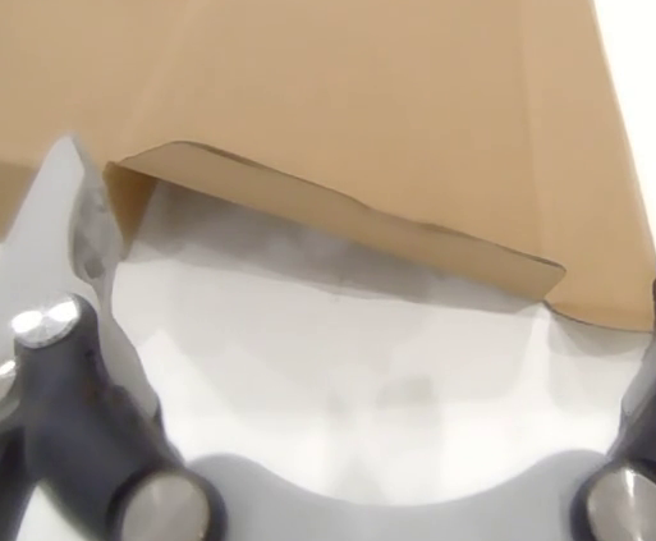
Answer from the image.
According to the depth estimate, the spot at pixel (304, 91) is thirty centimetres from the camera.
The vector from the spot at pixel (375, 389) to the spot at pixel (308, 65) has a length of sixteen centimetres.
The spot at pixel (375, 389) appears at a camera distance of twenty-eight centimetres.
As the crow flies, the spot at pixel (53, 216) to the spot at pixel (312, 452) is nineteen centimetres.
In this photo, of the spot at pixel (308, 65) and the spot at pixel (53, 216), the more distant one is the spot at pixel (308, 65).
